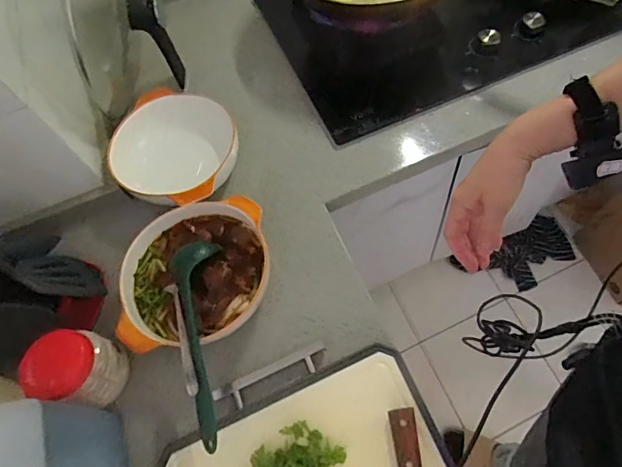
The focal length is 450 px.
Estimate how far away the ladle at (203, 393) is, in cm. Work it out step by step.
Opposite edges: (209, 242), (207, 453)
Actual size ≈ 26.2 cm
Apparent size = √((209 − 207)² + (453 − 242)²) = 211 px
Depth = focal length × actual size / apparent size = 450 × 26.2 / 211 = 55.9 cm
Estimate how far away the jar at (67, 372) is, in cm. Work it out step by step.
Opposite edges: (19, 363), (129, 375)
Actual size ≈ 12.9 cm
Apparent size = √((129 − 19)² + (375 − 363)²) = 111 px
Depth = focal length × actual size / apparent size = 450 × 12.9 / 111 = 52.3 cm
